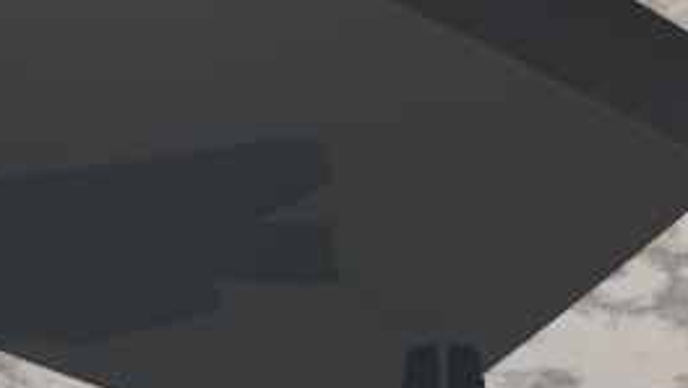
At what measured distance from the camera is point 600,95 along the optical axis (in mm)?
163

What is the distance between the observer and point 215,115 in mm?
174

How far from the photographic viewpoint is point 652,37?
0.626ft

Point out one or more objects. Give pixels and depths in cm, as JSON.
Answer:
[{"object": "box", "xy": [238, 97], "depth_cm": 16.9}]

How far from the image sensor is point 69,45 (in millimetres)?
163
